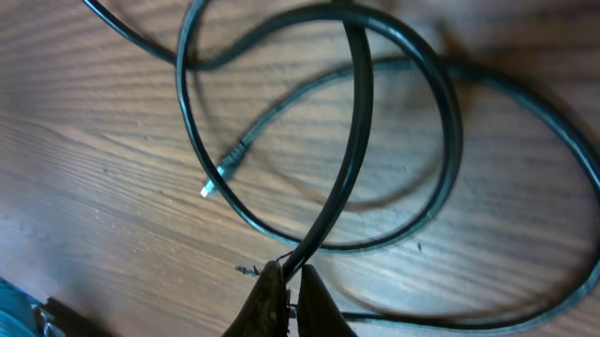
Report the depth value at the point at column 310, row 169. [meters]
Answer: 0.141
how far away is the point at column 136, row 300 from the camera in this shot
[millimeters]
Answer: 339
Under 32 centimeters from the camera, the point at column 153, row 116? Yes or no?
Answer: yes
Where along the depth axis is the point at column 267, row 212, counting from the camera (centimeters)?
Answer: 16.9
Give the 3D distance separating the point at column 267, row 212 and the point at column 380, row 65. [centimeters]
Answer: 9.9
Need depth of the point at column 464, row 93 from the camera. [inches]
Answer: 3.9
